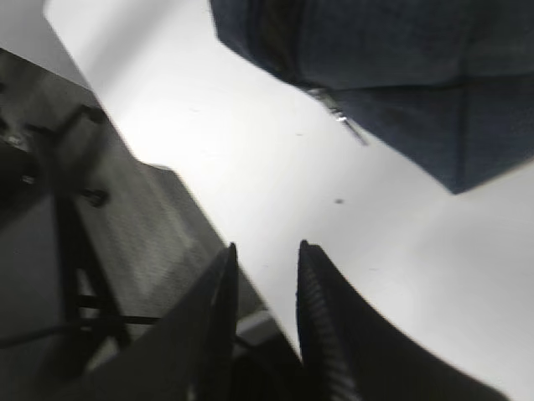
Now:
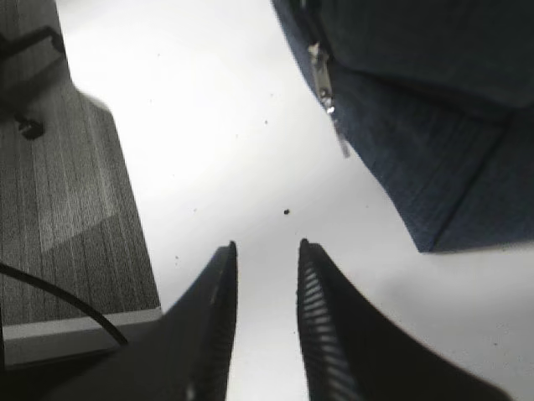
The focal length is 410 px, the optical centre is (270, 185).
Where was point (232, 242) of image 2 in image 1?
[304, 237]
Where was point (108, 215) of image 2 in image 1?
[189, 247]
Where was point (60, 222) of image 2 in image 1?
[150, 267]
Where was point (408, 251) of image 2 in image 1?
[443, 198]
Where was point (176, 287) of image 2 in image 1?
[274, 285]
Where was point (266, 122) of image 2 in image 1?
[299, 134]
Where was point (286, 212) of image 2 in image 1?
[338, 202]
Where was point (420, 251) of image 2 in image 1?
[455, 193]
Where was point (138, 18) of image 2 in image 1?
[165, 83]
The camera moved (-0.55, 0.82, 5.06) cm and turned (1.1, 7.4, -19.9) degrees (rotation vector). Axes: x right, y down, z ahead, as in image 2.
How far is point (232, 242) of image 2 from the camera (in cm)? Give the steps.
Match in image 1: (304, 237)
Lens distortion: small
With the camera's turn undone = (304, 237) rotated by (-1.1, -7.4, 19.9) degrees = (231, 244)
Disparity in y = 244 - 242 = 2 px, too small to triangulate
Depth by eye ≈ 21.4 cm
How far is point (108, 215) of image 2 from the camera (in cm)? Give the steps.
Match in image 1: (189, 247)
Lens distortion: small
With the camera's turn undone = (189, 247) rotated by (-1.1, -7.4, 19.9) degrees = (114, 215)
Disparity in x = 114 - 108 = 6 px, too small to triangulate
Depth by eye ≈ 132.4 cm
